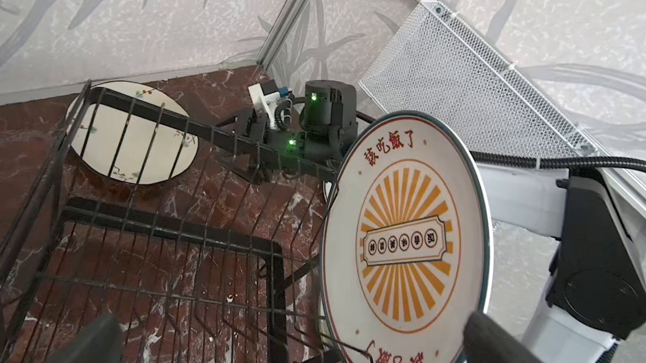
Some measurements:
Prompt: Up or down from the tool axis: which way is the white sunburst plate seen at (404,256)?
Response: Down.

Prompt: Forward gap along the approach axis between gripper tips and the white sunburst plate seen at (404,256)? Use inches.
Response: About 5.4 in.

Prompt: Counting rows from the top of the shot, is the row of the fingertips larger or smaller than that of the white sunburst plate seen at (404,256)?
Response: Larger.

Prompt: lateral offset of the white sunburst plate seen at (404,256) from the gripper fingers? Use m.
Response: Right 0.088 m.

